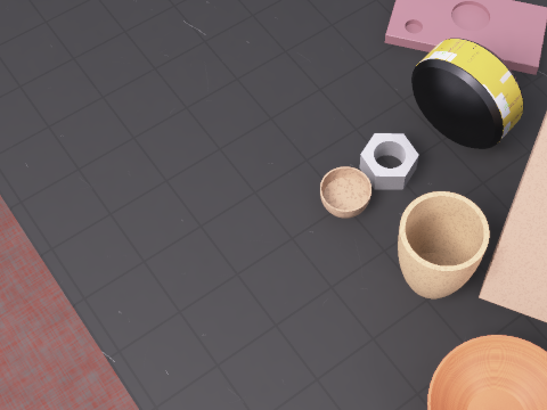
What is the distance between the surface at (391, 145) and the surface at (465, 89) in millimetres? 77 millimetres
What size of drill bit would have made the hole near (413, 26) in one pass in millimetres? 15 millimetres
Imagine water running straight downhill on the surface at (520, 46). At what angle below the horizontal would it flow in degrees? 0°
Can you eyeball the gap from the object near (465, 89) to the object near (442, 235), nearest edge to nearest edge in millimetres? 75 millimetres
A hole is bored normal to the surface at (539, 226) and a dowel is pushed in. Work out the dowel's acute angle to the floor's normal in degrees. 56°
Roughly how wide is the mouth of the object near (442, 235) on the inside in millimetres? 52 millimetres
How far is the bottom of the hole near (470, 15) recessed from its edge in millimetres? 4 millimetres
